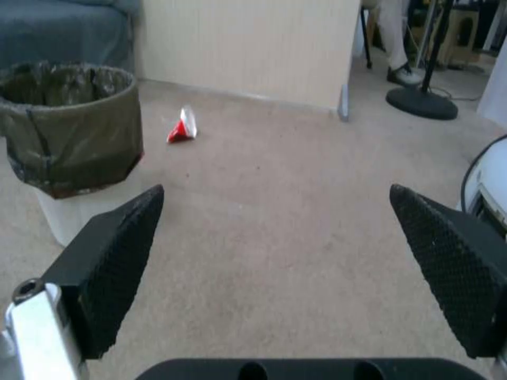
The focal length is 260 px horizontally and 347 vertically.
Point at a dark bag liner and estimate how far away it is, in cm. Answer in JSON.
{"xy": [71, 116], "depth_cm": 44.6}
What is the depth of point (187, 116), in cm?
100.1
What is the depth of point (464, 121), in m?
1.405
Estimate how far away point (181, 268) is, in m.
0.518
